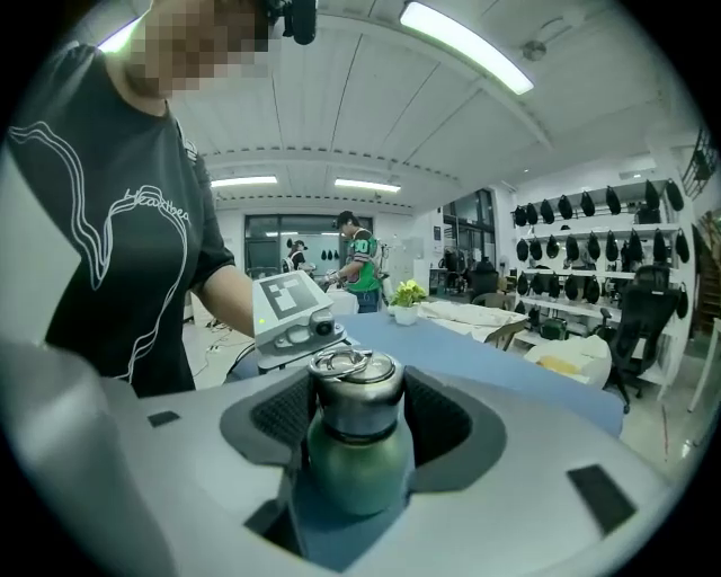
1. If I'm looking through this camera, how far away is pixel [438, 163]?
The depth is 2.44 metres.
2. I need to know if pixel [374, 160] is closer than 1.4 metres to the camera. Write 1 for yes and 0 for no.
0
